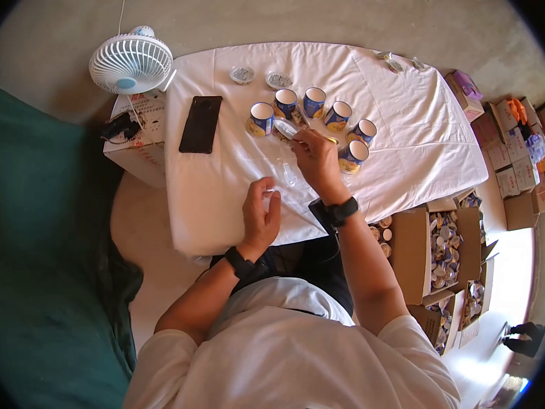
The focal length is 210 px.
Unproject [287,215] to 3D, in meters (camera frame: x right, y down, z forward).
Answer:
(0.029, 0.023, 0.422)

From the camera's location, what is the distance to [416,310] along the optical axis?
0.798m

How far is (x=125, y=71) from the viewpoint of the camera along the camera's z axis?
294mm

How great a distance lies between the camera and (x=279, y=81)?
1.566 ft

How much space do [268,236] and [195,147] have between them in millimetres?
253

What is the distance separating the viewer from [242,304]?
1.275ft

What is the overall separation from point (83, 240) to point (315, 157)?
108.6 centimetres

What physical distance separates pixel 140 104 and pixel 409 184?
0.825 metres

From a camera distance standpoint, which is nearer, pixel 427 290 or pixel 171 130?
pixel 171 130

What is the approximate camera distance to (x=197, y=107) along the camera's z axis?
44.4 centimetres

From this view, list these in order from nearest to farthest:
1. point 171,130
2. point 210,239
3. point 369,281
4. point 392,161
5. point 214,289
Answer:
point 369,281
point 214,289
point 210,239
point 171,130
point 392,161

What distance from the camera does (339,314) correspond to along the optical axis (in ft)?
1.290

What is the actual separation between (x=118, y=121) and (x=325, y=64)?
0.664m

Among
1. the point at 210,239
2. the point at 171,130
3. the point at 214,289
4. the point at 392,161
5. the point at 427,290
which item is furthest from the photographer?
the point at 427,290

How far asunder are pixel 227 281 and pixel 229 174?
21.4 centimetres

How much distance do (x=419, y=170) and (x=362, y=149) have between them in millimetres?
240

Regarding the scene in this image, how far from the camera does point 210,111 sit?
0.444 m

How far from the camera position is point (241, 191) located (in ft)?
1.374

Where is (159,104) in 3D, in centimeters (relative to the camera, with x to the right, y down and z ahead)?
(-34.3, -30.7, 52.1)

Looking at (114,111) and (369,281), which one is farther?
(114,111)

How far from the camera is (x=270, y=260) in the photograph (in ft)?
1.683

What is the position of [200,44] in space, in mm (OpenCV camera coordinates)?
(-217, -500, 485)

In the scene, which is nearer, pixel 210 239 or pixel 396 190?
pixel 210 239
